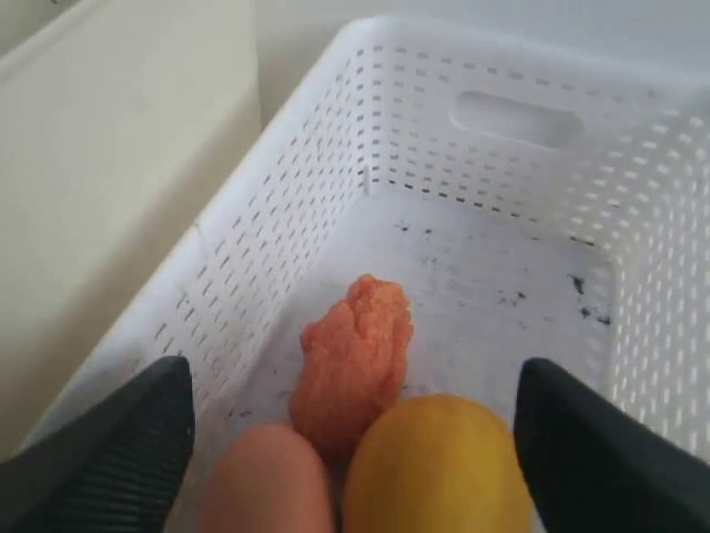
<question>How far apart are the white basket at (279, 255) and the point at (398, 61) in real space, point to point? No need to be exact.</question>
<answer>4 inches.</answer>
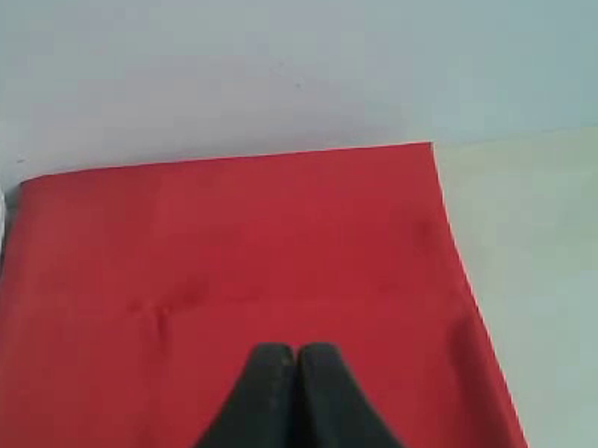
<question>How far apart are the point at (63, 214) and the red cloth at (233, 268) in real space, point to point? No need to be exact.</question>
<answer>5 inches.</answer>
